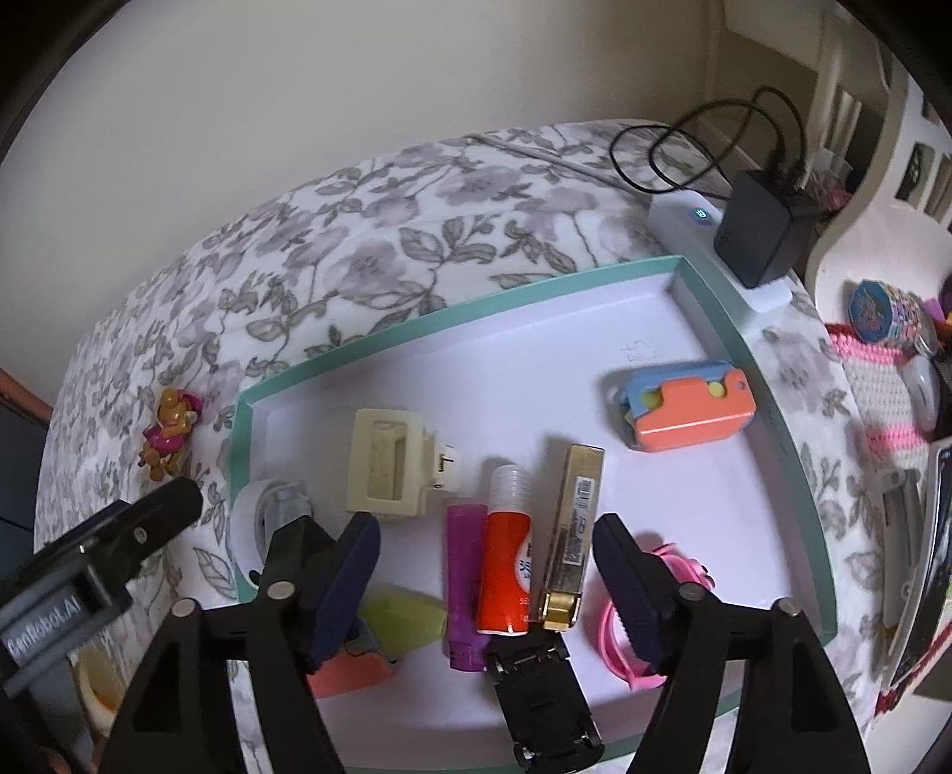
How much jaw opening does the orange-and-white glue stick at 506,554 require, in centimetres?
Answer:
around 1.8 centimetres
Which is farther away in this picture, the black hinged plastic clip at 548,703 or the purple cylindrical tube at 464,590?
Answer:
the purple cylindrical tube
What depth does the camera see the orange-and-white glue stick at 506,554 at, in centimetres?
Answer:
around 14.3 centimetres
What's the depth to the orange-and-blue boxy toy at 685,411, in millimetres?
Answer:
around 155 millimetres
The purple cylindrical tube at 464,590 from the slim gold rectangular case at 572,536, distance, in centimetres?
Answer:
around 5.4 centimetres
